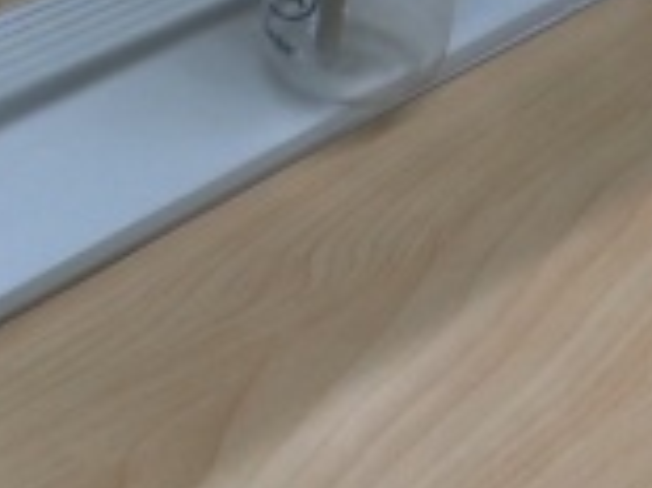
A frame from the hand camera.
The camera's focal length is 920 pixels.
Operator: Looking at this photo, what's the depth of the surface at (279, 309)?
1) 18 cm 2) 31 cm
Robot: 2
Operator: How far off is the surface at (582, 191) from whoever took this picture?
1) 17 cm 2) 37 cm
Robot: 2
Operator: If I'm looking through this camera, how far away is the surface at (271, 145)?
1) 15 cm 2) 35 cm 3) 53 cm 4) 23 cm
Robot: 2
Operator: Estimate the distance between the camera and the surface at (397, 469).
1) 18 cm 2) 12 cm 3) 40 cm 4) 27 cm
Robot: 4
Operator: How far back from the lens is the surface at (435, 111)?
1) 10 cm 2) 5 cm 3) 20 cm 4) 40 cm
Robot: 4
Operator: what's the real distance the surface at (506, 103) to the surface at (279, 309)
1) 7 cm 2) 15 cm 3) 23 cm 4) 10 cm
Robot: 2
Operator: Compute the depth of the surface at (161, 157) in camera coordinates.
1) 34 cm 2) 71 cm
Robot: 1
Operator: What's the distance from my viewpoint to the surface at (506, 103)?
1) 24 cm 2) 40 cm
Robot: 2
